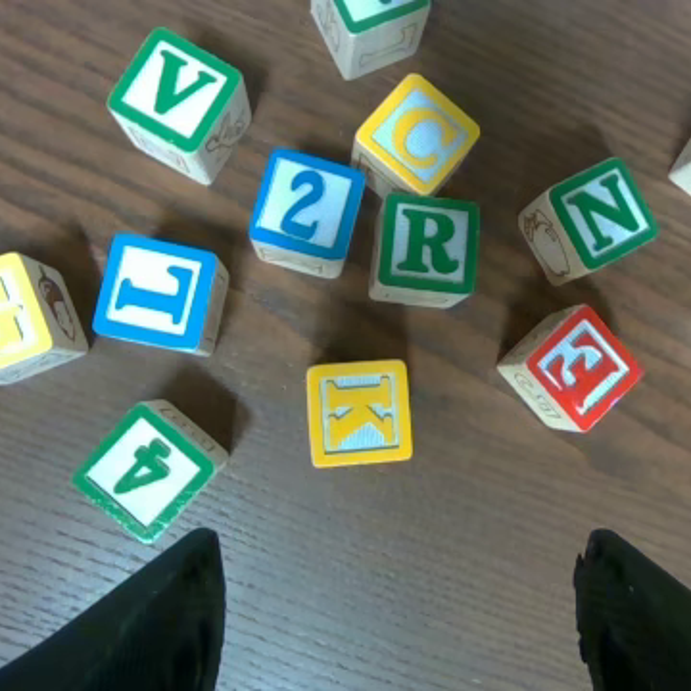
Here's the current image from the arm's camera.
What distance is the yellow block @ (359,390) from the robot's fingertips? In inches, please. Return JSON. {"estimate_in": 3.7}
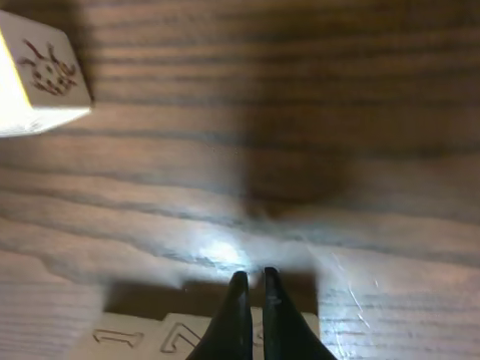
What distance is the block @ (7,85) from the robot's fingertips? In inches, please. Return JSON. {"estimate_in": 3.6}
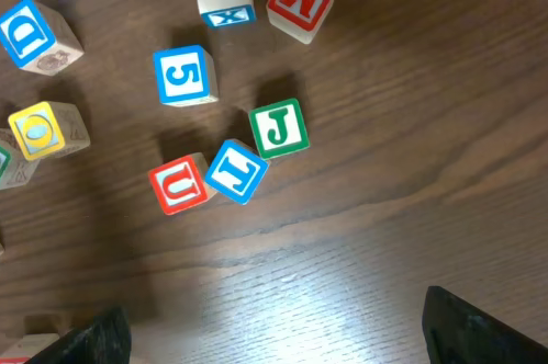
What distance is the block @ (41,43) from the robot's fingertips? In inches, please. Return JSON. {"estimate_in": 8.5}
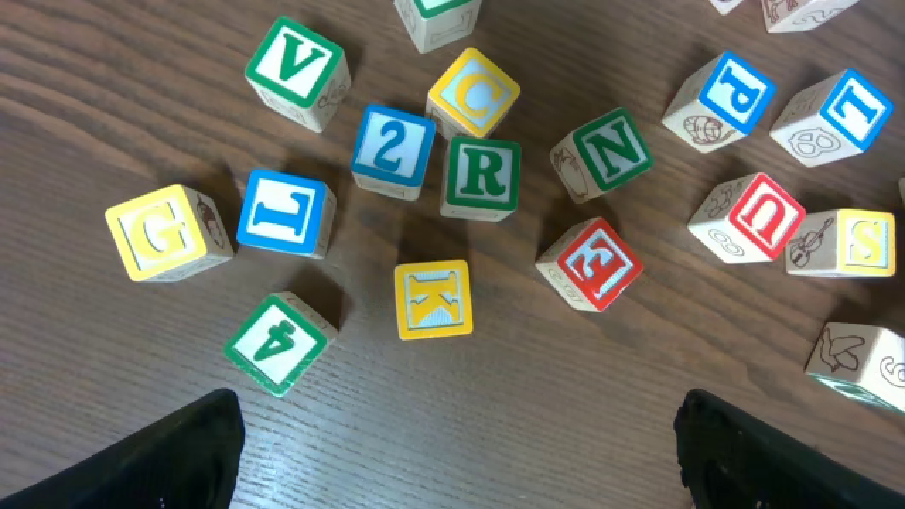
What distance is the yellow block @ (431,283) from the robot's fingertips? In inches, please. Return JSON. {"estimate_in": 3.7}
